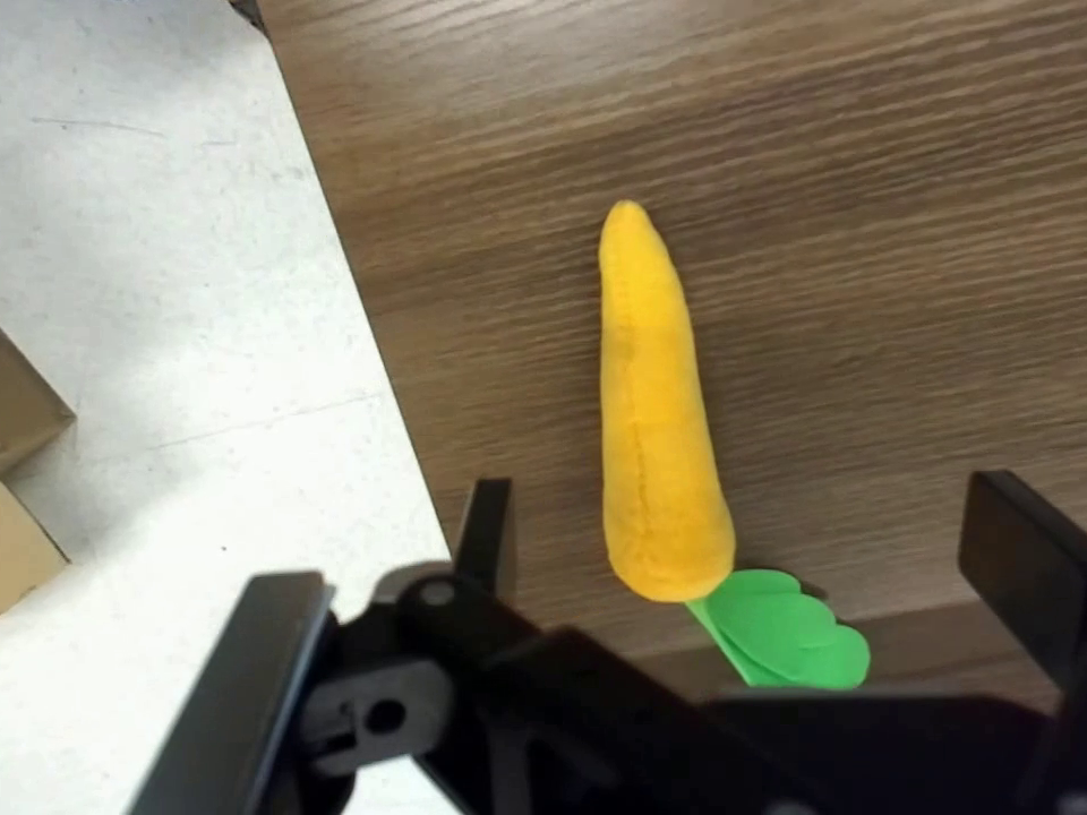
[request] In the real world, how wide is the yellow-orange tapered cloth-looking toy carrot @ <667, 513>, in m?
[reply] 0.026 meters.
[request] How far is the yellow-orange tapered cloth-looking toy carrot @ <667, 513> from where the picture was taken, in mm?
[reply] 212 millimeters.
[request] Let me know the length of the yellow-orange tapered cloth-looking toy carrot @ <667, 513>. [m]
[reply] 0.104 meters.
